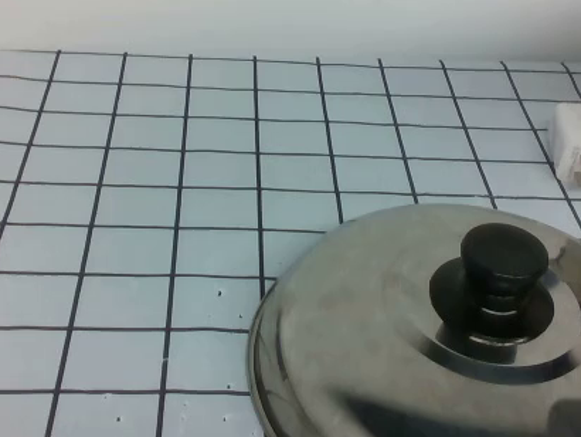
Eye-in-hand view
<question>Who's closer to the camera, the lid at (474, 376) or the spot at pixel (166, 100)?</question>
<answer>The lid at (474, 376)</answer>
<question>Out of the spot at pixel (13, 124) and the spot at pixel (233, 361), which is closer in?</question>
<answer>The spot at pixel (233, 361)</answer>
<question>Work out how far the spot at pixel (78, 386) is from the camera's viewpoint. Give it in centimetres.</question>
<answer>41.1 centimetres</answer>
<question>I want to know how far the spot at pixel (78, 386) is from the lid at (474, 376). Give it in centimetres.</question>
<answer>18.7 centimetres</answer>
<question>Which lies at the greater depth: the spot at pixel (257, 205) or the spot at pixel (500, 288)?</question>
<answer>The spot at pixel (257, 205)</answer>
